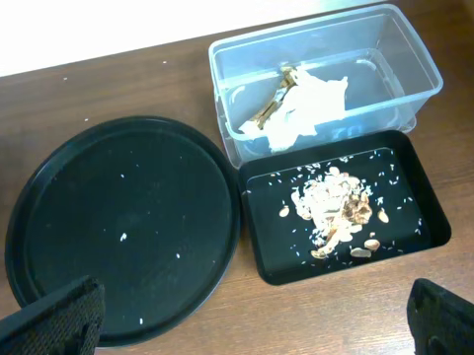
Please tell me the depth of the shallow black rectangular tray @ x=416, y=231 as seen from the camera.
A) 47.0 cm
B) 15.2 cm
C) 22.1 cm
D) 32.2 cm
A
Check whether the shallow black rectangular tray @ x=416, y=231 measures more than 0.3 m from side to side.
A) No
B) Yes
A
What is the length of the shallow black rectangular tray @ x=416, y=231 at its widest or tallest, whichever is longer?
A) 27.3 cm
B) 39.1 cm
A
